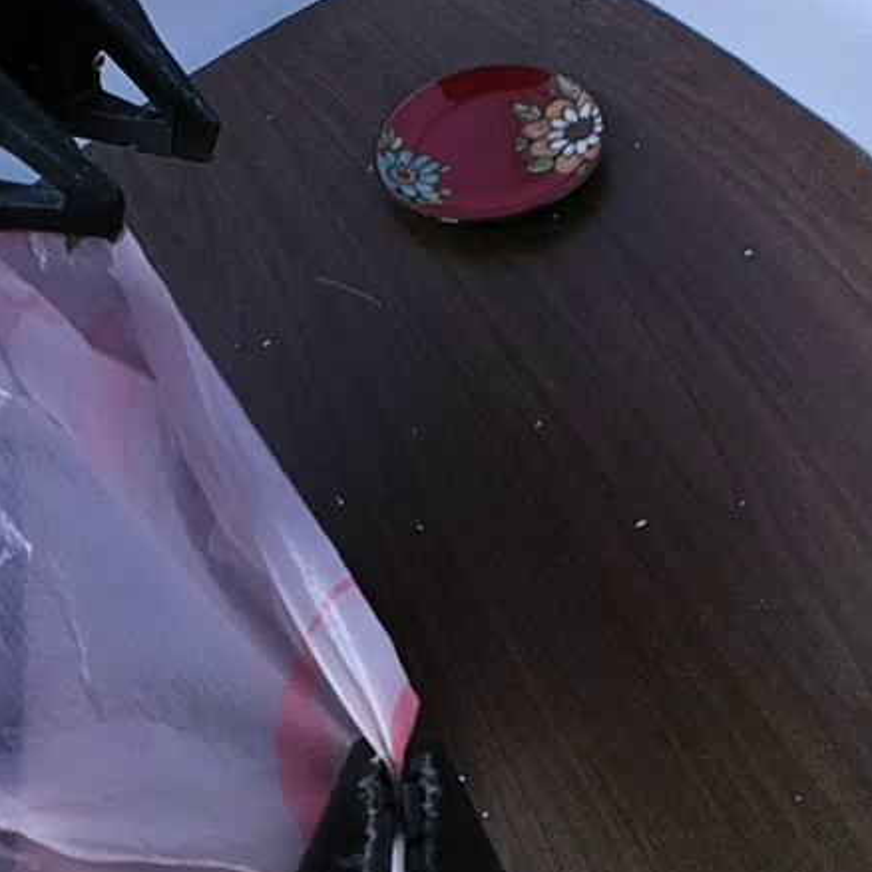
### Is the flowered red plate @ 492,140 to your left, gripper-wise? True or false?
false

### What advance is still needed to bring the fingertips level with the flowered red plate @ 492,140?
16.3 inches from the fingertips.

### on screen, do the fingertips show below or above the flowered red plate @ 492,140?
The fingertips appear below the flowered red plate @ 492,140 in the image.

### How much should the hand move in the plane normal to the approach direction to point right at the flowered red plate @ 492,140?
Go 2.7 inches to the right and 3.1 inches up.

